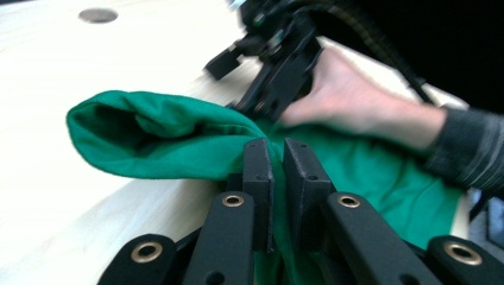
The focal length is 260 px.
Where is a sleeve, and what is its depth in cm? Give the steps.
Location: (472, 152)
Endpoints: (462, 186), (478, 110)
Size in pixels = √((478 - 462)² + (186 - 110)²) = 78 px
True size ≈ 7.3 cm
Distance from the camera = focal length × true size / size in pixels = 260 × 7.3 / 78 = 24.3 cm
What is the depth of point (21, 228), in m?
0.168
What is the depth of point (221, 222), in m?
0.061
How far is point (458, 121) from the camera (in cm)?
23.0
